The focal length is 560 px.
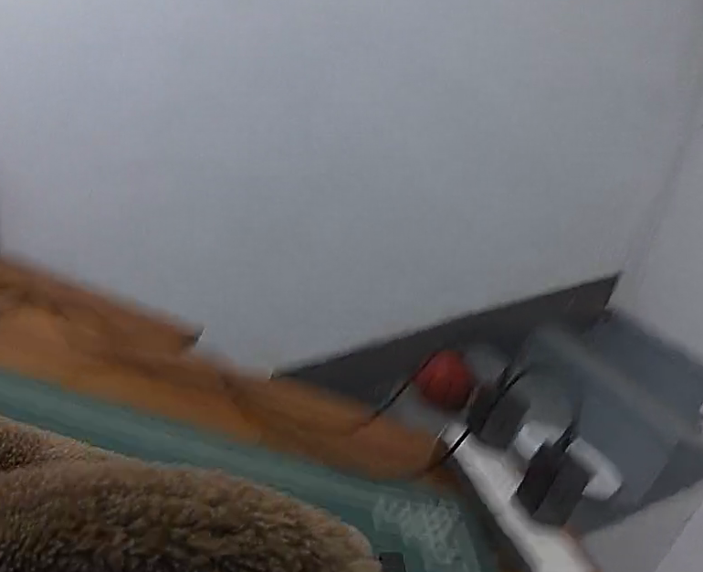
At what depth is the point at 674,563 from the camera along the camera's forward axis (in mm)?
1140

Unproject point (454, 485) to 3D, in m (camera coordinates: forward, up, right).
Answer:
(0.501, -0.186, 0.099)

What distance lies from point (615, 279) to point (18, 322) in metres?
2.082

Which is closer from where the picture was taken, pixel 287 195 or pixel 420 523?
pixel 420 523

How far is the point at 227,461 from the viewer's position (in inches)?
16.12

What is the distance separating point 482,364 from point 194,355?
154.4 cm

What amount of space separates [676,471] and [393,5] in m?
1.709

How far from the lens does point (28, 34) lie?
1675mm

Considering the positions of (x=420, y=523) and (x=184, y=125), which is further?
(x=184, y=125)

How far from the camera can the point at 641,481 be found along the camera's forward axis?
3.891 ft

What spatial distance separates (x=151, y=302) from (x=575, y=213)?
5.205 feet

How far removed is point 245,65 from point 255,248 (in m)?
0.646

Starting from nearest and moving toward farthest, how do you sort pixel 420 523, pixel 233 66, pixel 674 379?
pixel 420 523 < pixel 674 379 < pixel 233 66

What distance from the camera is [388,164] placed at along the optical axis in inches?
75.63

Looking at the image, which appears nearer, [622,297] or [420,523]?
[420,523]

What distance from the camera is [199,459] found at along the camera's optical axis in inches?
15.65

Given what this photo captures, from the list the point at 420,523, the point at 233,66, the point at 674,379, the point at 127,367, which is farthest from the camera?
the point at 233,66

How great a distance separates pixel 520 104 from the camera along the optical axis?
1.934 m

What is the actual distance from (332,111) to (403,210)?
0.426 metres

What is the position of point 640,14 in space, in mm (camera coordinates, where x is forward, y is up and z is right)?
(1910, 1196, 1145)

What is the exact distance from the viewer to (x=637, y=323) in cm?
178.9

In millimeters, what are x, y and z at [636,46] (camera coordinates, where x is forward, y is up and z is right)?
(1934, 1042, 1118)

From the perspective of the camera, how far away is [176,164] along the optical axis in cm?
183.4
